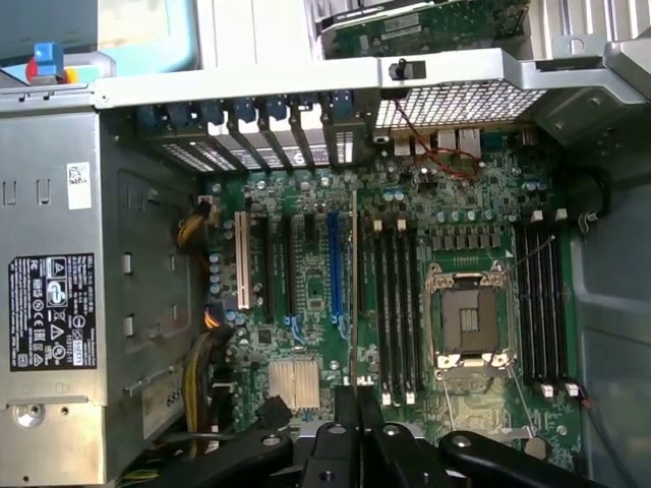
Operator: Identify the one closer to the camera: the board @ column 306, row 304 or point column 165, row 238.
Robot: point column 165, row 238
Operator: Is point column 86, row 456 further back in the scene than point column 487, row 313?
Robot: nope
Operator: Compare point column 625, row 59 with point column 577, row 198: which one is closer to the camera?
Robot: point column 625, row 59
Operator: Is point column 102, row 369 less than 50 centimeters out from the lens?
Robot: yep
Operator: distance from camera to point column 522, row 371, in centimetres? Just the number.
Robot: 34.9
